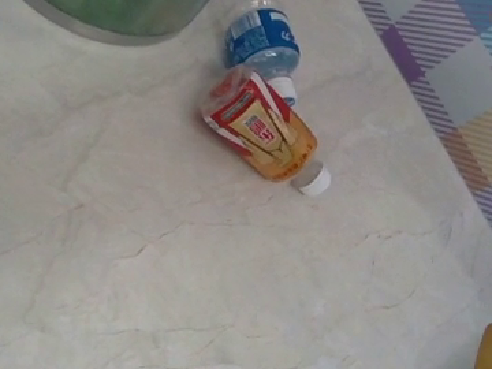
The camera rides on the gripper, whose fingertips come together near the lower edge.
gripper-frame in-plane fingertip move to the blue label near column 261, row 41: 54 millimeters to the right, then 51 millimeters down
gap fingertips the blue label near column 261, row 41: 421 millimeters
